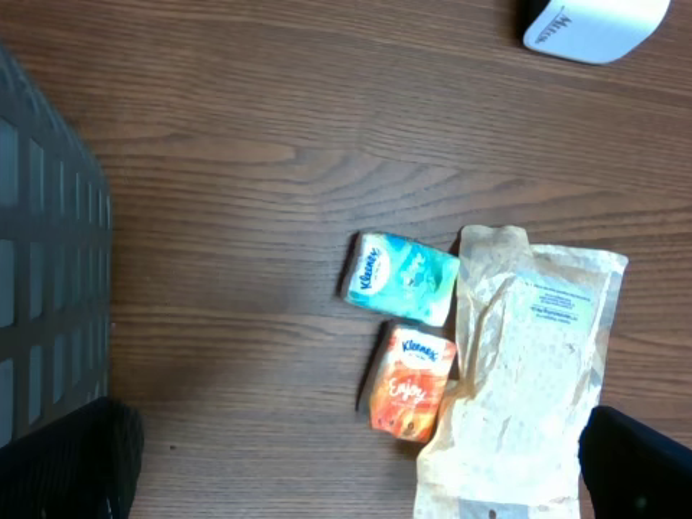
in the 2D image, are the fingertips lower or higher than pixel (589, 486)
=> The fingertips are higher in the 2D image.
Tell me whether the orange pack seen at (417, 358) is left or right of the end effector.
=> The orange pack seen at (417, 358)? right.
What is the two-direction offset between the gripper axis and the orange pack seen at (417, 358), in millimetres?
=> It's 43 mm to the right and 137 mm down in the gripper's frame.
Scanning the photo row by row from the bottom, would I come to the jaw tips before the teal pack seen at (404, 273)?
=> Yes.
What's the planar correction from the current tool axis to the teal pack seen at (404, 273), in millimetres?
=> The in-plane displacement from the gripper axis to the teal pack seen at (404, 273) amounts to 33 mm to the right and 80 mm down.
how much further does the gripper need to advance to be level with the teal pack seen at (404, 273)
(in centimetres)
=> Approximately 22.0 cm.
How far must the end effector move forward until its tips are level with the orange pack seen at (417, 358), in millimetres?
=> 198 mm from the fingertips.
